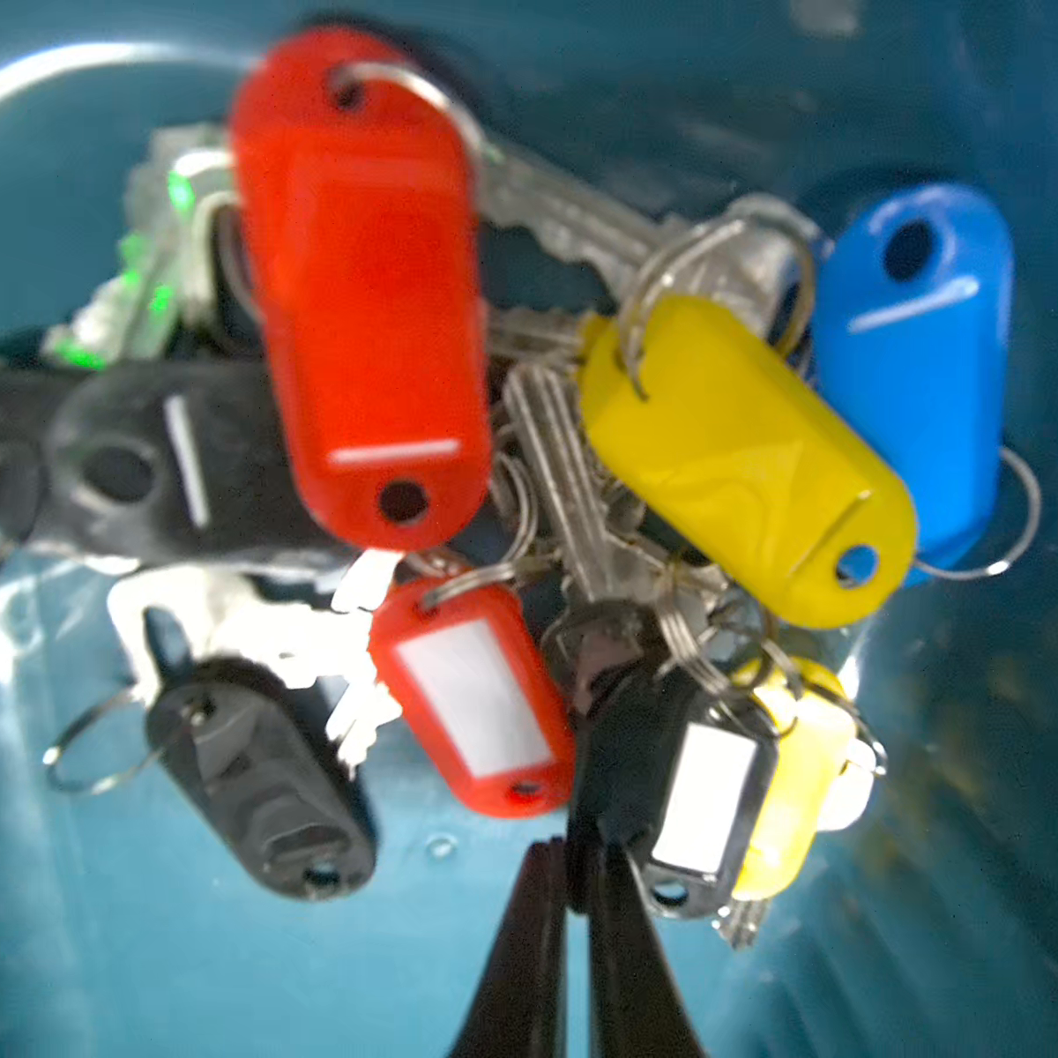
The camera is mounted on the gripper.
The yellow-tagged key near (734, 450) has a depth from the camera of 76 mm.
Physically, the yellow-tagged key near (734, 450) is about 51 mm in length.
